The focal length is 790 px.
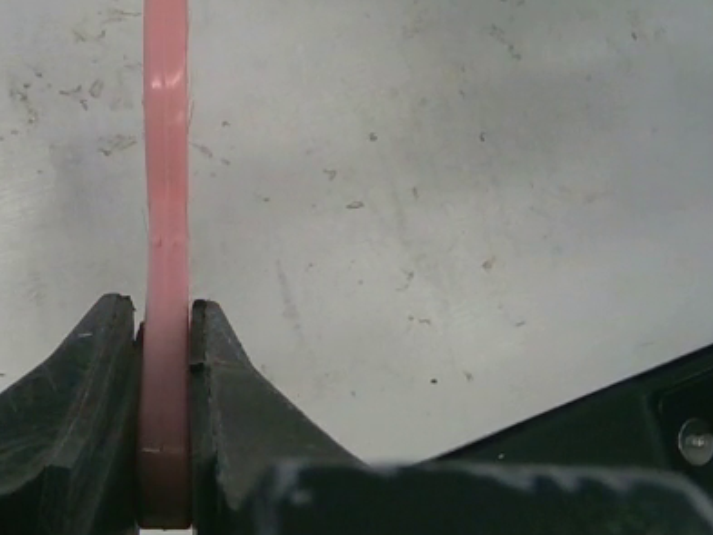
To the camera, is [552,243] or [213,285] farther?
[552,243]

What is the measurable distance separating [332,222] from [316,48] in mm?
107

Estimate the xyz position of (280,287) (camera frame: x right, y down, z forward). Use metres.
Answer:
(-0.045, 0.011, 0.455)

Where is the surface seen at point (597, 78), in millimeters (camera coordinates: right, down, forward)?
(159, -129, 570)

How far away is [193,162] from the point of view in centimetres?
43.7

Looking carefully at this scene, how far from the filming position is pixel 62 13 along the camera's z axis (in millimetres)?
408

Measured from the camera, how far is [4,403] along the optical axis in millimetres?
85

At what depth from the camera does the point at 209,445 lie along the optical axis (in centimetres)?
8.0

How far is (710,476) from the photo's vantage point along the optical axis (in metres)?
0.574

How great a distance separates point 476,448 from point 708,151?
0.277 metres

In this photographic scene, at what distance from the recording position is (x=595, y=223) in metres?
0.558

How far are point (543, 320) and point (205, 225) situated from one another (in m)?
0.228

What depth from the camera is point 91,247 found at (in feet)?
1.337

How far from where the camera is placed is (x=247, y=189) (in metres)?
0.450

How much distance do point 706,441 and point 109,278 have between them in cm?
40.7

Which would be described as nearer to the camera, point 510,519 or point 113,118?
point 510,519

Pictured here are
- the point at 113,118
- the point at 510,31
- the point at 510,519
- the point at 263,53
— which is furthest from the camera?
the point at 510,31

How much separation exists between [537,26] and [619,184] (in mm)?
119

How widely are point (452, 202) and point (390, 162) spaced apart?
48mm

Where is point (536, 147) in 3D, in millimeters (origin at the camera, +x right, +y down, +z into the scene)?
(113, -79, 542)

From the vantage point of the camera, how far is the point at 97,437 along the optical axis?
8.0 cm

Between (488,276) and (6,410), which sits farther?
(488,276)

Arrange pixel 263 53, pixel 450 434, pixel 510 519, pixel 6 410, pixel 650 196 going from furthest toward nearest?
pixel 650 196 → pixel 450 434 → pixel 263 53 → pixel 6 410 → pixel 510 519
